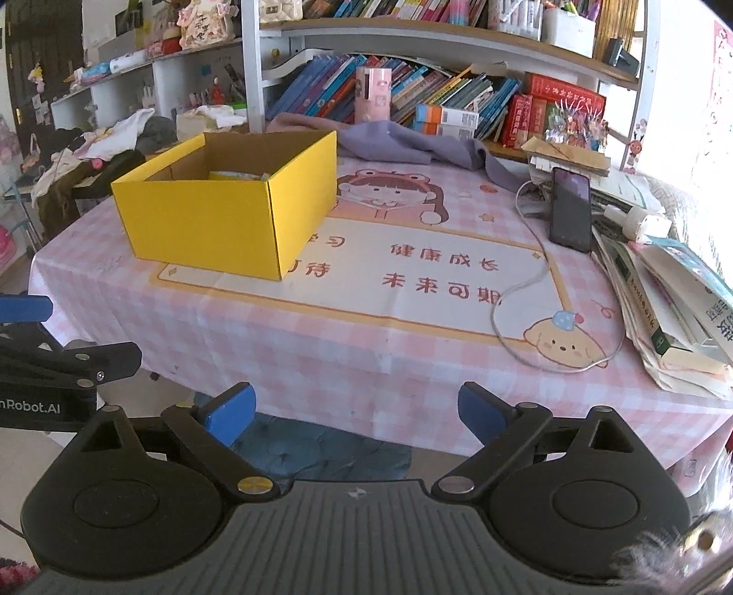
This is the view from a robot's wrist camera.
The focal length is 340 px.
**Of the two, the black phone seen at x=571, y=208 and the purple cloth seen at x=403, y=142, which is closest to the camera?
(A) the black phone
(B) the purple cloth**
(A)

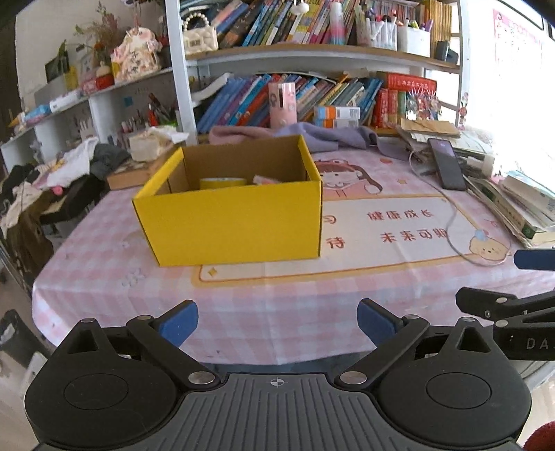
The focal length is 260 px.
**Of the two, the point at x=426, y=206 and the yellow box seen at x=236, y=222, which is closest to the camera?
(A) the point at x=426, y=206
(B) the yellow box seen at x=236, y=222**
(B)

